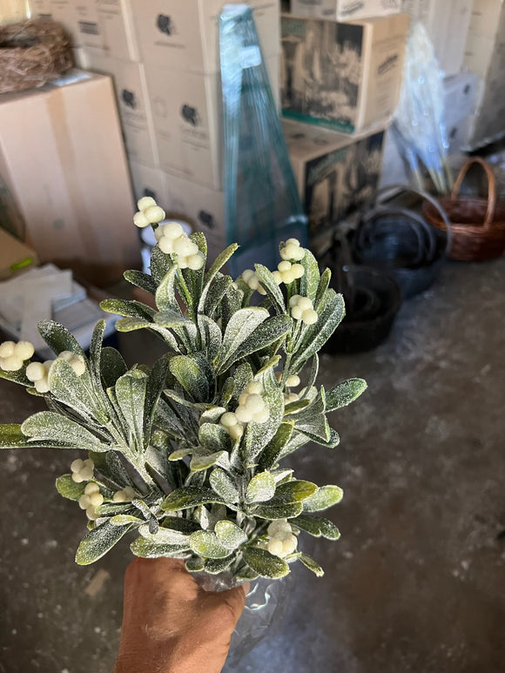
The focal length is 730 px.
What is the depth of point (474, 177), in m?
3.51
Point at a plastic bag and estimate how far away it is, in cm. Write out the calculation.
Position in the image: (253, 151)
Edge pixels: (235, 4), (269, 265)
Size in pixels = sqrt((269 - 235)**2 + (265 - 4)**2) = 263 px
True size ~ 95.5 cm
Depth = focal length * true size / size in pixels = 730 * 95.5 / 263 = 265.1 cm
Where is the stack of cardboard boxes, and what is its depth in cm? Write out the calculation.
Position in the image: (339, 101)
Edge pixels: (323, 245), (347, 0)
Size in pixels = sqrt((347 - 323)**2 + (245 - 0)**2) = 246 px
True size ~ 97.3 cm
Depth = focal length * true size / size in pixels = 730 * 97.3 / 246 = 288.7 cm
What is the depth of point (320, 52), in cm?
283.6
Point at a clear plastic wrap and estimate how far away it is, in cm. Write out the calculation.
Position in the image: (422, 111)
Edge pixels: (415, 23), (440, 191)
Size in pixels = sqrt((440 - 415)**2 + (191 - 23)**2) = 170 px
True size ~ 75.4 cm
Depth = focal length * true size / size in pixels = 730 * 75.4 / 170 = 323.8 cm
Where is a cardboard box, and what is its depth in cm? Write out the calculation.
Position in the image: (191, 121)
Edge pixels: (189, 178), (191, 72)
Size in pixels = sqrt((191 - 189)**2 + (178 - 72)**2) = 106 px
True size ~ 38.0 cm
Depth = focal length * true size / size in pixels = 730 * 38.0 / 106 = 261.7 cm
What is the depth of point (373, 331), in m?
2.38
